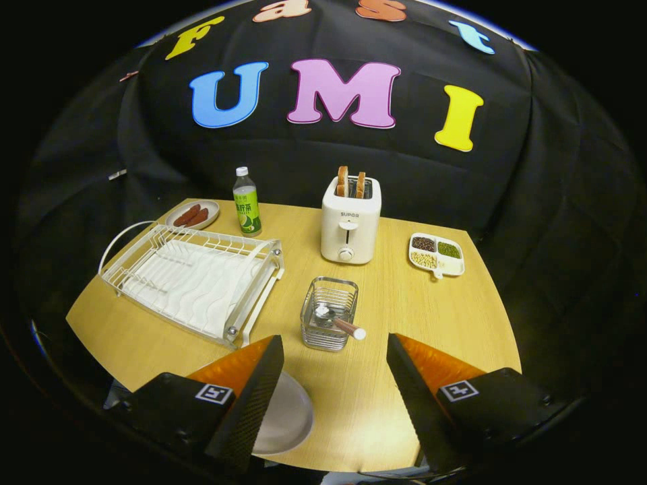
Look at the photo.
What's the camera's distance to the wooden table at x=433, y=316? approx. 348 millimetres
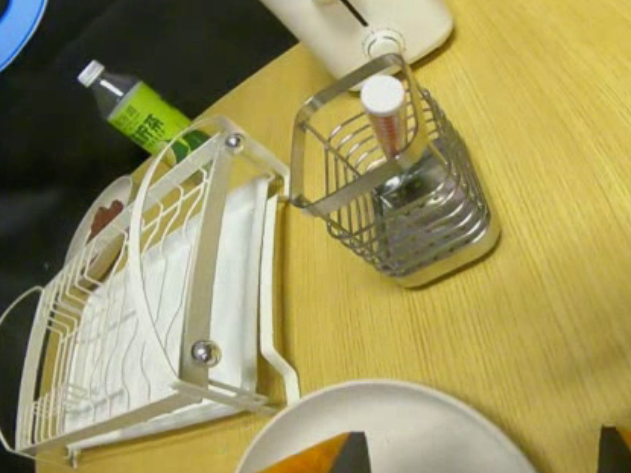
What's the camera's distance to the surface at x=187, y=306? approx. 256 millimetres
